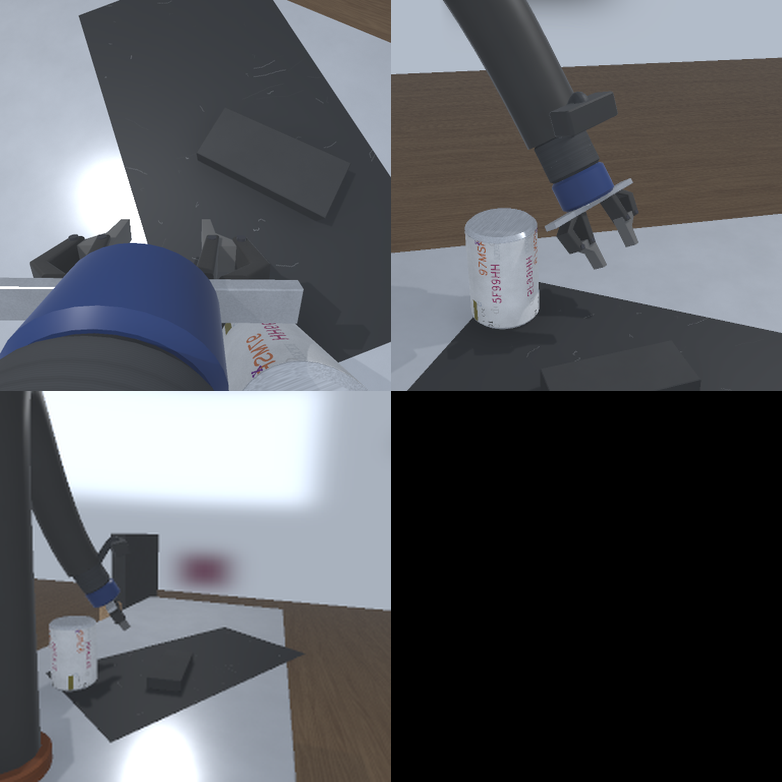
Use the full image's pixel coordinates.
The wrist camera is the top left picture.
1. Would you say the can seen at [281, 360] or the spot at pixel [157, 255] is farther from the camera?
the can seen at [281, 360]
2. Say how far the spot at pixel [376, 322] is from the can seen at [281, 360]. (Unit: inches)
5.9 in
3. Please estimate how far the spot at pixel [288, 104] lies from the spot at pixel [369, 188]. (Unit: inches)
4.8 in
4. Compute the depth of the spot at pixel [376, 322] in camera coordinates. (Unit: inches)
7.3 in
5. Tell me the distance between the spot at pixel [286, 156] and the spot at pixel [157, 255]. (Unit: inches)
7.1 in
